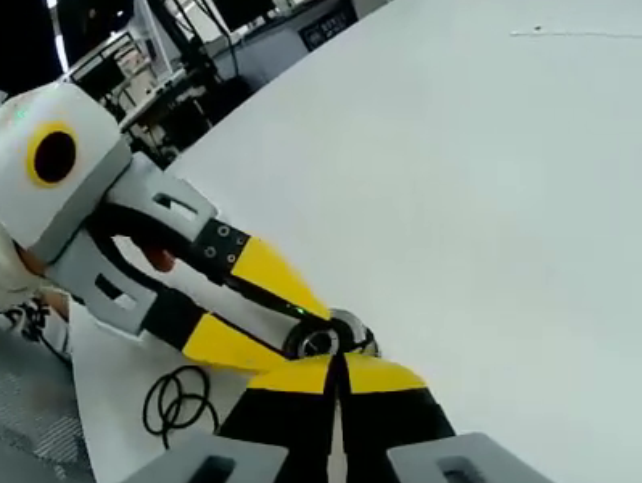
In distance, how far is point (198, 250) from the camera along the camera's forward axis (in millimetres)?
148

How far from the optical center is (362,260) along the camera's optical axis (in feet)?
0.633

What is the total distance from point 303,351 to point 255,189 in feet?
0.677

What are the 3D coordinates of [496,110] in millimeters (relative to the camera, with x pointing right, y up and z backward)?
(135, 97, -222)

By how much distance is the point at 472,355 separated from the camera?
12.6 cm

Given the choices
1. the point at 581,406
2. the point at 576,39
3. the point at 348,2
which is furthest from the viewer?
the point at 348,2

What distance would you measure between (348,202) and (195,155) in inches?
14.40

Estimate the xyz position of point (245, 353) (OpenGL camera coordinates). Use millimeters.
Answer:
(-32, -48, -137)

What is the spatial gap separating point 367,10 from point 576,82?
2175 mm

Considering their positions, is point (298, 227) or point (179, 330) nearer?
point (179, 330)

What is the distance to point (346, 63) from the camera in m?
0.470

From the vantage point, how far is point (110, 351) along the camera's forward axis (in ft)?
0.814

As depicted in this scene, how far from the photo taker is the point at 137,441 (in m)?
0.168

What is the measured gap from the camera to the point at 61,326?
2.237ft

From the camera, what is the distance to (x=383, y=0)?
1864mm

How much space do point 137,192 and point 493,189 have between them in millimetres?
194

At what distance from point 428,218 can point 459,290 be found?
2.12 inches

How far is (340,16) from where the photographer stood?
1.808 m

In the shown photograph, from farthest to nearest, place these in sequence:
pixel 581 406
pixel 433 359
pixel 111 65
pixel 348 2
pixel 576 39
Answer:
pixel 111 65, pixel 348 2, pixel 576 39, pixel 433 359, pixel 581 406

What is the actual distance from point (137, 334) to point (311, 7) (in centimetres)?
213.3

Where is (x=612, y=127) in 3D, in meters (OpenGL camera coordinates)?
(0.188, 0.065, -0.151)

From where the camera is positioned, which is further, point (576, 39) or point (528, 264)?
point (576, 39)
